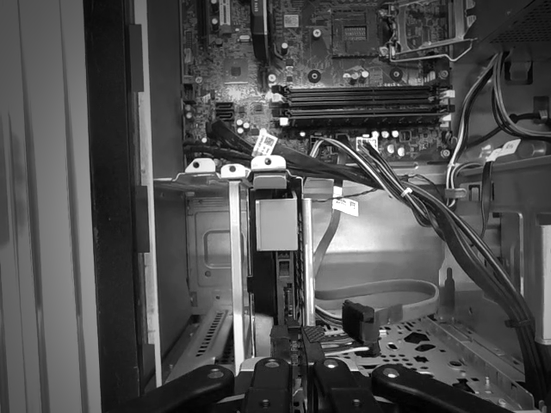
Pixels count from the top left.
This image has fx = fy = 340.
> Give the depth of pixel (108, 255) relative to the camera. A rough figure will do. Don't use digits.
sixteen centimetres
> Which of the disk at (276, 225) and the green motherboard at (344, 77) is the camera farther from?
the green motherboard
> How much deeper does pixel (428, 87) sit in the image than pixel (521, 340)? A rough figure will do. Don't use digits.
eleven centimetres
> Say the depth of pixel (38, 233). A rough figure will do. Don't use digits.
thirty-three centimetres
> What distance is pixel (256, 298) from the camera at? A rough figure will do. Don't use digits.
eighteen centimetres
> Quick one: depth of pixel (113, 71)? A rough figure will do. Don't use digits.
sixteen centimetres
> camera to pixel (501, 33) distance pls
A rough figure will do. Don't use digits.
twenty-seven centimetres
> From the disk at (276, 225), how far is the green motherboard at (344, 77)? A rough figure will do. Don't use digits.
twenty centimetres
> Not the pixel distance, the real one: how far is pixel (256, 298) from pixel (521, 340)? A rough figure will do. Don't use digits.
sixteen centimetres
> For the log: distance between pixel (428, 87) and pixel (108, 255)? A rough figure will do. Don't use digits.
twenty-nine centimetres
